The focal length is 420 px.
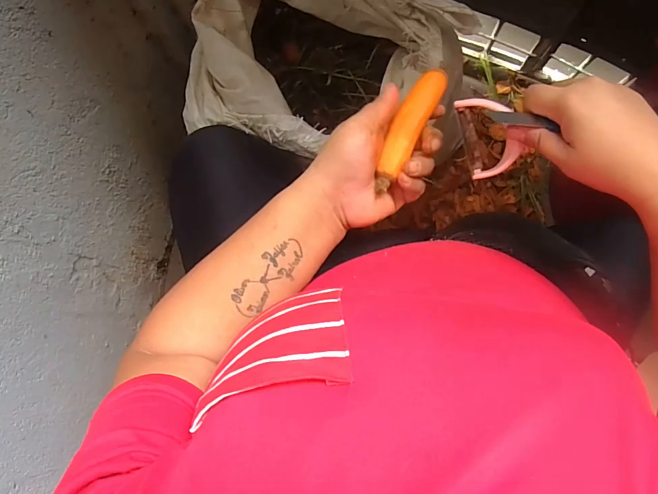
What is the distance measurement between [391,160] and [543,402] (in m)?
0.222

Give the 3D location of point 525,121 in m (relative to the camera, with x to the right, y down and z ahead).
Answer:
(0.142, -0.099, 0.278)

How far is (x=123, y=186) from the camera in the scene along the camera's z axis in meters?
0.733

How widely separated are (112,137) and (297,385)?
0.655 meters

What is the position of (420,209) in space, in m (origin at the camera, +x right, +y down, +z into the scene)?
(0.188, -0.080, 0.852)

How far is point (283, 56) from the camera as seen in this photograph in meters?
0.755

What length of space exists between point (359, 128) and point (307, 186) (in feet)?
0.205

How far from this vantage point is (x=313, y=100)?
744 mm

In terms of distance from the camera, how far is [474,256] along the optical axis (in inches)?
13.42

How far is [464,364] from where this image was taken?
0.214m

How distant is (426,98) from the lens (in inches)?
13.52

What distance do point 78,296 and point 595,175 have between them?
2.475ft

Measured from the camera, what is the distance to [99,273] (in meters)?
0.696

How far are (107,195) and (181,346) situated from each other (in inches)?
19.26

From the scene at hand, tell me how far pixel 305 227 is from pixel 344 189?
0.145ft

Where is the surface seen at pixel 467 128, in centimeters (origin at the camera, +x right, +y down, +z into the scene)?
(10.8, -9.8, 31.4)

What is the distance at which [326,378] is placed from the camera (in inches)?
8.38

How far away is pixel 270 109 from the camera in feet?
1.901
